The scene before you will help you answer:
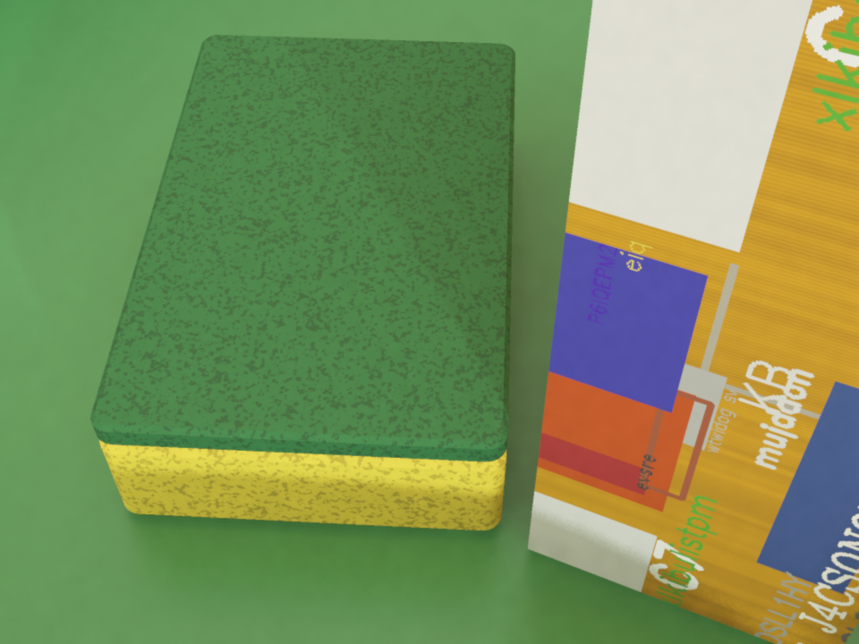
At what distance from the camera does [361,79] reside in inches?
10.33

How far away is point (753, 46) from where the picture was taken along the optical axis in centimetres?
12.2

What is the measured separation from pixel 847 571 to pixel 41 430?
0.157m

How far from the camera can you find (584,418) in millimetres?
182

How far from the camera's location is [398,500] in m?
0.215

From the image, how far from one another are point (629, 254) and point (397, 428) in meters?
0.065

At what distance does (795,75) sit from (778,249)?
0.025 meters

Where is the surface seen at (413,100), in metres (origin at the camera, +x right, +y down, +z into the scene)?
(-0.003, -0.049, 0.258)

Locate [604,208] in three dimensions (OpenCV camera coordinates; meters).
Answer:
(0.022, -0.014, 0.148)

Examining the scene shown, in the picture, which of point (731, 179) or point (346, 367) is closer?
point (731, 179)

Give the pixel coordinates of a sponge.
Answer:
(323, 291)

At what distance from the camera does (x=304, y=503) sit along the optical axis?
21.7 cm

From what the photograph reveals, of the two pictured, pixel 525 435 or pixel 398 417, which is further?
pixel 525 435

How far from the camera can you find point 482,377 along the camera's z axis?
0.208 m

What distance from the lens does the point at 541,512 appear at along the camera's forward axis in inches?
8.20

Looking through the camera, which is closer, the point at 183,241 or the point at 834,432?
the point at 834,432

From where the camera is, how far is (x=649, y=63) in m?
0.129

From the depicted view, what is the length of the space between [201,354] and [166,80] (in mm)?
125
